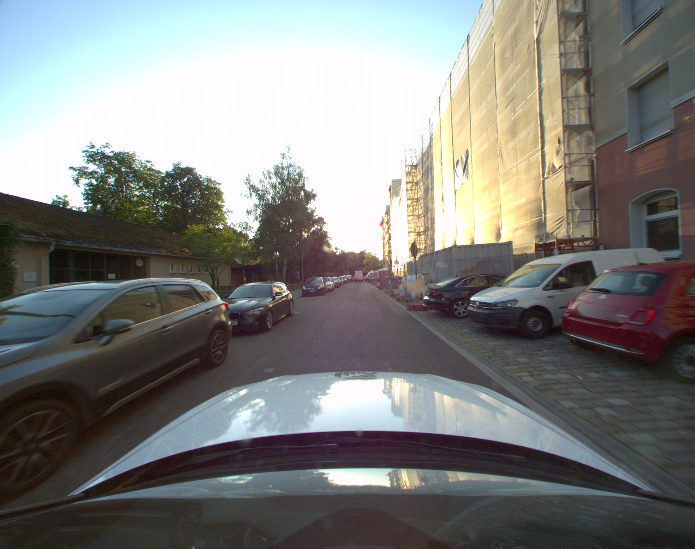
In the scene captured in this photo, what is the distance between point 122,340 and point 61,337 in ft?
1.70

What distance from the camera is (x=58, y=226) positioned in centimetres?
1415

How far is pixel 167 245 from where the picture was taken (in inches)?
870

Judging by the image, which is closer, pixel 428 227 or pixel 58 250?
pixel 58 250

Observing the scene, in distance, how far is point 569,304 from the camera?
4.53 metres

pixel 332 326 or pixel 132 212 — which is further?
pixel 132 212

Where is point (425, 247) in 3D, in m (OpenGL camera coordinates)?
(8.00, 2.75, -28.58)

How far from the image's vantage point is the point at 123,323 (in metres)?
2.70

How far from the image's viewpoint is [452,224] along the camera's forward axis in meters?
20.0

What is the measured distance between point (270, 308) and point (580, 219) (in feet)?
39.8

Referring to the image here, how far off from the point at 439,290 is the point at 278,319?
531 cm

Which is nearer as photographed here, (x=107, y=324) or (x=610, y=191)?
(x=107, y=324)

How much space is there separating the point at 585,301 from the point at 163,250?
24.6 metres

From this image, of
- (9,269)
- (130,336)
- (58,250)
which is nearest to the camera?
(130,336)

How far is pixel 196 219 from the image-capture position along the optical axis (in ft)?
104

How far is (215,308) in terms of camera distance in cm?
464

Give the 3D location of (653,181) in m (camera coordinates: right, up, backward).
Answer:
(9.05, 2.71, -7.81)

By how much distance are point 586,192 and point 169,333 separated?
13.8m

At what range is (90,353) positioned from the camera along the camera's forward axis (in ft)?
8.04

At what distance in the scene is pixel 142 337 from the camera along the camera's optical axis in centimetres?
300

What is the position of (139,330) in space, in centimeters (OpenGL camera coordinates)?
(-246, -65, -300)

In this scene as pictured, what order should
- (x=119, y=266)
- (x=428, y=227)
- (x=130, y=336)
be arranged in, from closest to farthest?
(x=130, y=336) → (x=119, y=266) → (x=428, y=227)

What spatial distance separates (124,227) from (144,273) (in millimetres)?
5232
